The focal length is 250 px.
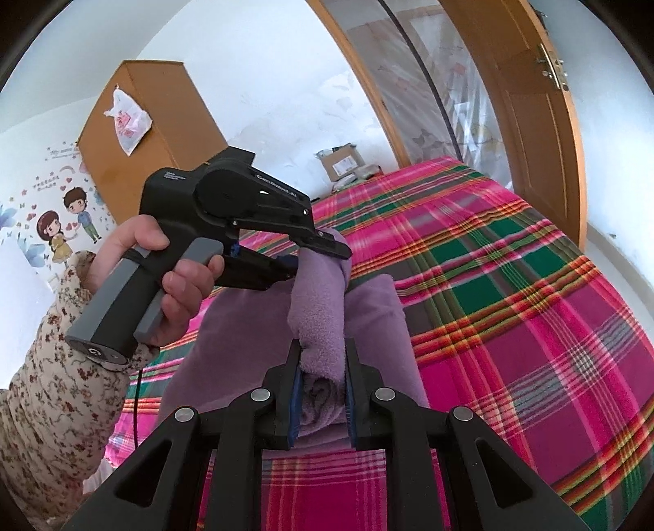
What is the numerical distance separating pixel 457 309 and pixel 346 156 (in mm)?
1336

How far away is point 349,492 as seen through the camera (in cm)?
10.7

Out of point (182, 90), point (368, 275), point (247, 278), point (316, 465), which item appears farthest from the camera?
point (182, 90)

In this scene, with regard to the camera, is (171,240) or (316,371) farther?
(171,240)

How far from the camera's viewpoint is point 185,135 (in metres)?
1.097

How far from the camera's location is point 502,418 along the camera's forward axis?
10.0cm

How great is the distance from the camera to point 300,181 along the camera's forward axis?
5.157 feet

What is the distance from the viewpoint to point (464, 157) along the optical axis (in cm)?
149.4

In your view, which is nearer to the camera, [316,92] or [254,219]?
[254,219]

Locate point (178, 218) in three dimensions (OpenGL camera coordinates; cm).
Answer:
(-9.9, 4.1, -14.4)

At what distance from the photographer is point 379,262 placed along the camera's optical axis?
29.6 centimetres

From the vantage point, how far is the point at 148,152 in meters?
0.974

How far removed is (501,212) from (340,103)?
1363 mm

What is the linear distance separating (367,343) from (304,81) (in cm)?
158.8

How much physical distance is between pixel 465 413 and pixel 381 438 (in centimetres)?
2.8

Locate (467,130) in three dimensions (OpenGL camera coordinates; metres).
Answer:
(1.017, 1.073, -1.361)

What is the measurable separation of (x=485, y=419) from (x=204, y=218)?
218mm

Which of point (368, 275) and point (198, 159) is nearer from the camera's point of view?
point (368, 275)

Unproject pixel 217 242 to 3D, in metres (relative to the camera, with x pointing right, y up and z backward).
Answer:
(-0.077, 0.027, -0.168)

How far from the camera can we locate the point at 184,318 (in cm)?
14.5

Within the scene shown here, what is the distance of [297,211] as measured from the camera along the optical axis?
0.191 meters

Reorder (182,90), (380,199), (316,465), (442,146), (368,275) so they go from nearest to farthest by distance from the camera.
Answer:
(316,465), (368,275), (380,199), (182,90), (442,146)

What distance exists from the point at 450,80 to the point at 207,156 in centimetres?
169.6
